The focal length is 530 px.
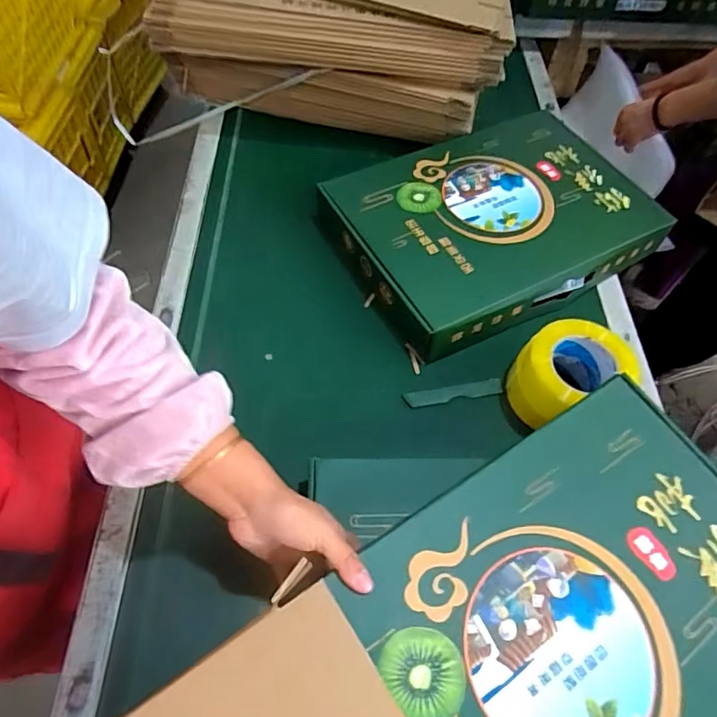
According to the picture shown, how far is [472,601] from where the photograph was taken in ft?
1.350

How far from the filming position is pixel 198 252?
0.789 metres

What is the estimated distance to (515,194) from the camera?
0.769 metres

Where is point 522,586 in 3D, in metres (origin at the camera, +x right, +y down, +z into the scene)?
(0.131, 0.181, 0.420)

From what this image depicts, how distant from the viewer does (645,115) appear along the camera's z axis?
3.007ft

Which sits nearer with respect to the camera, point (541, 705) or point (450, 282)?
point (541, 705)

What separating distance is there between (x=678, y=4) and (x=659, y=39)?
73mm

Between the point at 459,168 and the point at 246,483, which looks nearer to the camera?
the point at 246,483

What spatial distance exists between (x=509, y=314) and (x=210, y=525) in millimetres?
452

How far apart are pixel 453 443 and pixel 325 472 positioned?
18.0cm

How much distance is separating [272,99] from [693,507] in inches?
33.28

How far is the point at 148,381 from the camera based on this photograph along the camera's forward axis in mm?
391

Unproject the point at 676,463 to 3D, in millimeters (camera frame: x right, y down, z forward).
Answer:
(291, 96, 482)

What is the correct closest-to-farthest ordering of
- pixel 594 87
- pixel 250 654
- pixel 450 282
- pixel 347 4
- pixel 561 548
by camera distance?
pixel 250 654
pixel 561 548
pixel 450 282
pixel 347 4
pixel 594 87

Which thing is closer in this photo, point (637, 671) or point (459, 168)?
point (637, 671)

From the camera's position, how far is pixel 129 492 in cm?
58.6

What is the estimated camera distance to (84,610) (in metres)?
0.522

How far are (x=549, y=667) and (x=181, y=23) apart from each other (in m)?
0.898

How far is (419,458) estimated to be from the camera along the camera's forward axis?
0.562 m

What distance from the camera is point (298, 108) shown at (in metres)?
0.915

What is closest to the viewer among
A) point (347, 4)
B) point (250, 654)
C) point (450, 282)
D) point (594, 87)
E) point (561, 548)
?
point (250, 654)

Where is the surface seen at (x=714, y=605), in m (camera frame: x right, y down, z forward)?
(0.287, 0.199, 0.425)

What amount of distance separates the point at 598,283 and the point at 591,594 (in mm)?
492
